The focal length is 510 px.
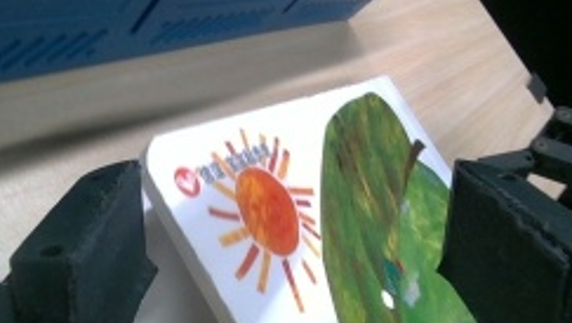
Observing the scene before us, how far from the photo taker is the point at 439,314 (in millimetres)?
170

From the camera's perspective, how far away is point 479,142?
1.141ft

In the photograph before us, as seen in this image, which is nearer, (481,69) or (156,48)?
(156,48)

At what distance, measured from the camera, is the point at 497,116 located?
400mm

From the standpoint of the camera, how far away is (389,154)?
7.89 inches

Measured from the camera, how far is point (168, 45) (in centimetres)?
17.6

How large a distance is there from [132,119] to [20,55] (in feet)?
0.135

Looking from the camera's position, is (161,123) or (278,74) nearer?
(161,123)

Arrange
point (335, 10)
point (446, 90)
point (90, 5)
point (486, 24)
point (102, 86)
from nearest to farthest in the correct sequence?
point (90, 5) < point (102, 86) < point (335, 10) < point (446, 90) < point (486, 24)

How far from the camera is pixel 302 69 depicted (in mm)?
239

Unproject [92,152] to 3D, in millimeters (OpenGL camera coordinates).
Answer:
(-56, 3, -144)

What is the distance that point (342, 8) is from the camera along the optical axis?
264 mm

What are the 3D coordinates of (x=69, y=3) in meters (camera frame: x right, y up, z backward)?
(-0.052, 0.038, -0.118)

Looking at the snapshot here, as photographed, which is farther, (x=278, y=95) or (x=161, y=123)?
(x=278, y=95)

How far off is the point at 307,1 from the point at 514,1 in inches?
17.52

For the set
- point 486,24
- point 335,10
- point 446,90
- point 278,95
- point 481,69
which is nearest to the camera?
point 278,95

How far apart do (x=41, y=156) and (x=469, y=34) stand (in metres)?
0.400

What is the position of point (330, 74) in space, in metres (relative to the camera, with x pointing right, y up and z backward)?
(0.022, 0.043, -0.254)

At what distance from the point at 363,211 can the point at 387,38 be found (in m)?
0.186

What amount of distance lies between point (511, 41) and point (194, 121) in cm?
51.8

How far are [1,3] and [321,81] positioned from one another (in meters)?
0.162

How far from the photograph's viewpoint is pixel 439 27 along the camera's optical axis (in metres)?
0.402

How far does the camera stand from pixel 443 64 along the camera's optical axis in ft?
1.212
